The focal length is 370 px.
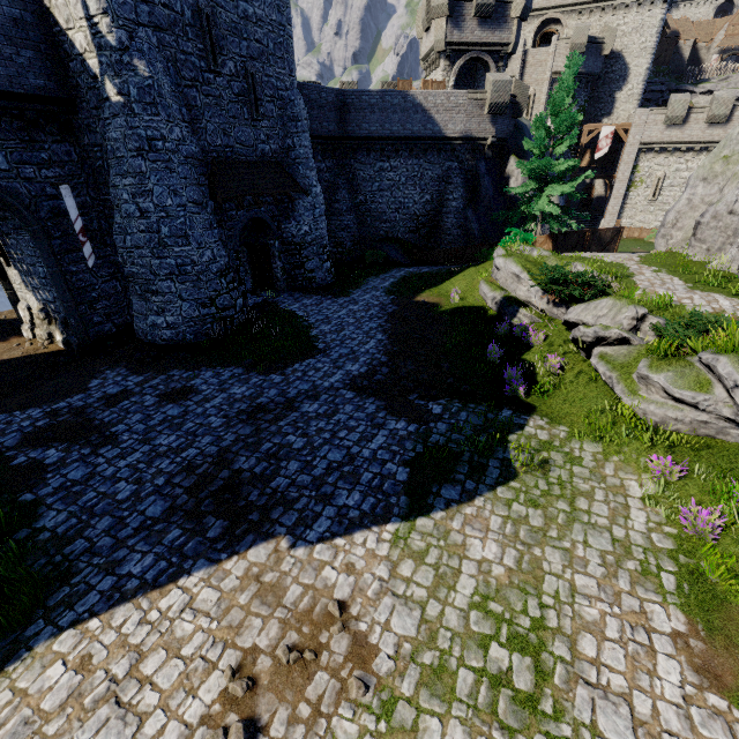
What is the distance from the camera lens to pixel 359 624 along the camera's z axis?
5.60 metres

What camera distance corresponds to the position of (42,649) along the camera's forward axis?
5.45 metres

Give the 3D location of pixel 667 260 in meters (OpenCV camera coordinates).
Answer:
(13.75, -5.02, 17.02)

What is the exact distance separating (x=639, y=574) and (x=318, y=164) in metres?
26.2

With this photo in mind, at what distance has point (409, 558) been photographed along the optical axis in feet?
21.4

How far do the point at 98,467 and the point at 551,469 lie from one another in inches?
425

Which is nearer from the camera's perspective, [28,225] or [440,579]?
[440,579]

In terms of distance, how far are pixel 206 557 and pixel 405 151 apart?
1079 inches

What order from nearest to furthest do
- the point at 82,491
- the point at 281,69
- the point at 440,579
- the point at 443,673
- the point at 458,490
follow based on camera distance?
the point at 443,673
the point at 440,579
the point at 458,490
the point at 82,491
the point at 281,69

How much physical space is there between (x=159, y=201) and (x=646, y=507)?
1674cm

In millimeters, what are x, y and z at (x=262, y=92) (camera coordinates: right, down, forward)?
(-4896, -12677, 16938)

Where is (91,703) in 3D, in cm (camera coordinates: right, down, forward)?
(-361, 434, 480)

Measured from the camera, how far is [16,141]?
12164 mm

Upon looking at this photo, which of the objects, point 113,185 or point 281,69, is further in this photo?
point 281,69

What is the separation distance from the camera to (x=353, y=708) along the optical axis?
15.5 feet

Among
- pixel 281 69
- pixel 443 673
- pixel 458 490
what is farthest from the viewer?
pixel 281 69

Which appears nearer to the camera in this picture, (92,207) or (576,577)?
(576,577)

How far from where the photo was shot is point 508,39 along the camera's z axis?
86.4ft

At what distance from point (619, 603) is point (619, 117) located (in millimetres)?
49843

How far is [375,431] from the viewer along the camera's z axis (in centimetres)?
968

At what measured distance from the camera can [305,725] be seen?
4.59 m

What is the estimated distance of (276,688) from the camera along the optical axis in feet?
16.1

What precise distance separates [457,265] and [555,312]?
514 inches
